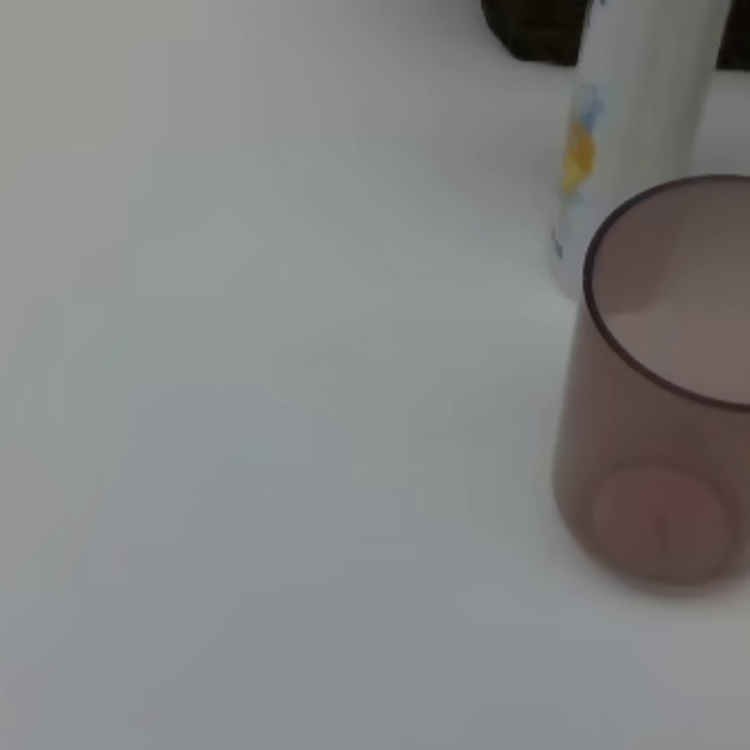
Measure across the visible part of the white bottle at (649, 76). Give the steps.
Physical size ≈ 3.6 cm
Edges: (578, 64), (705, 87)
Size in the image = √((705 - 578)² + (87 - 64)²) = 129 px
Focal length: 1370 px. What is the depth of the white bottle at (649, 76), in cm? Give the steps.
Distance = focal length · physical size / size in the image = 1370 · 3.6 / 129 = 38.2 cm
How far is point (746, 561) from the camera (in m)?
0.369
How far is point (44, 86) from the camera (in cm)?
51.6
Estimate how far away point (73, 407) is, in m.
0.428
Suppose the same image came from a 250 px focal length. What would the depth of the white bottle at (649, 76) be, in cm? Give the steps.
Distance = focal length · physical size / size in the image = 250 · 3.6 / 129 = 7.0 cm
